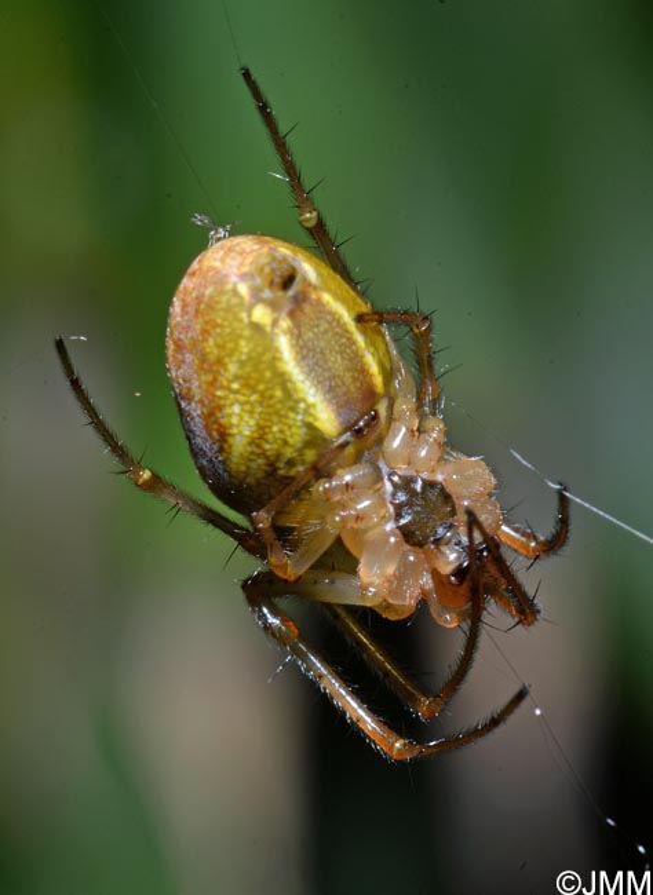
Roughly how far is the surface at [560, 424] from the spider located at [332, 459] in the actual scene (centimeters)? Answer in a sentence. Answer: It comes to 1.0 cm.
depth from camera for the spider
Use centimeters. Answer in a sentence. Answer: I'd estimate 2.5 cm.
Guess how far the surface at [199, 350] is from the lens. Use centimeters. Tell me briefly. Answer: Approximately 2.4 cm.
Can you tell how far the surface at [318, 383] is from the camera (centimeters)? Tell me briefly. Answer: Roughly 2.5 cm.
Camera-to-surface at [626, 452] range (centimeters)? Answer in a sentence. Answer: It's roughly 3.3 cm from the lens.
